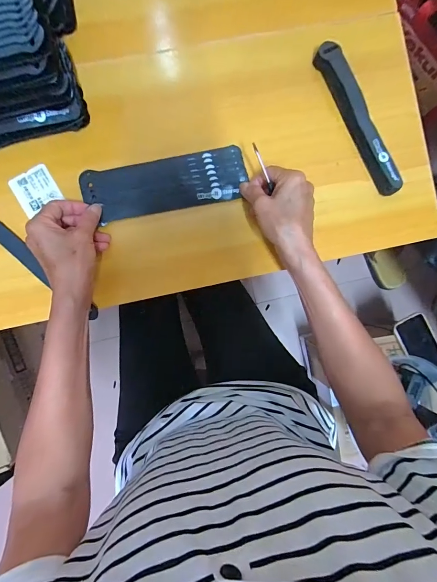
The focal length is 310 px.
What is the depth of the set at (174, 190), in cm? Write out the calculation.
Edges: (83, 200), (245, 168)
Actual span ≈ 20.6 cm
Apparent span = √((245 − 83)² + (200 − 168)²) = 165 px
Depth = focal length × actual span / apparent span = 310 × 20.6 / 165 = 38.7 cm
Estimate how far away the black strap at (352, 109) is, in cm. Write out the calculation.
Edges: (322, 44), (392, 195)
Actual span ≈ 20.9 cm
Apparent span = √((392 − 322)² + (195 − 44)²) = 166 px
Depth = focal length × actual span / apparent span = 310 × 20.9 / 166 = 39.0 cm
